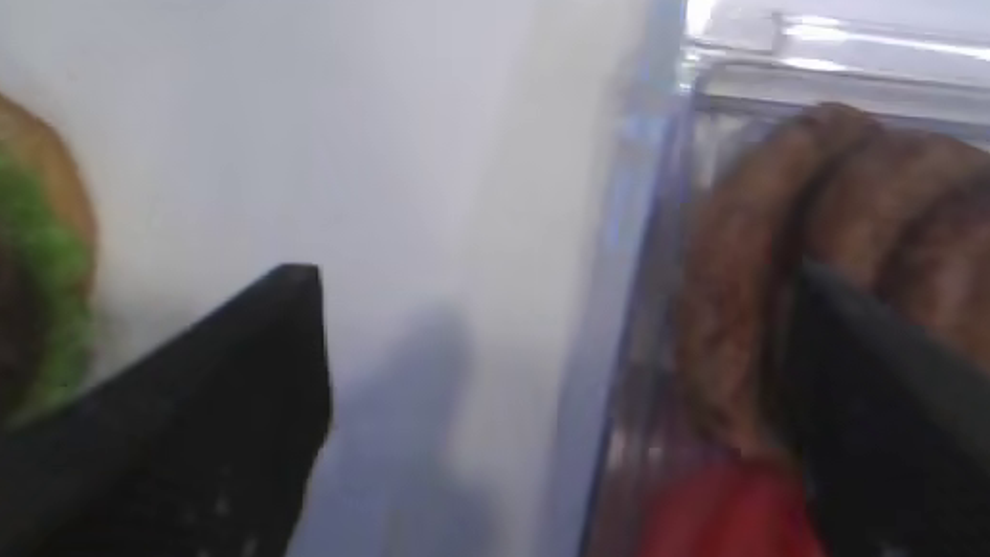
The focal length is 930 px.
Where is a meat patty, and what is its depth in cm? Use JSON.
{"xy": [742, 259], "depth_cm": 20.7}
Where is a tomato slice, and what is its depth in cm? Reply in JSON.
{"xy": [686, 506], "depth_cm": 22.5}
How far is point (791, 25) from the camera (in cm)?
25.8
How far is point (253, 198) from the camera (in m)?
0.253
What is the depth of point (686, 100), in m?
0.237
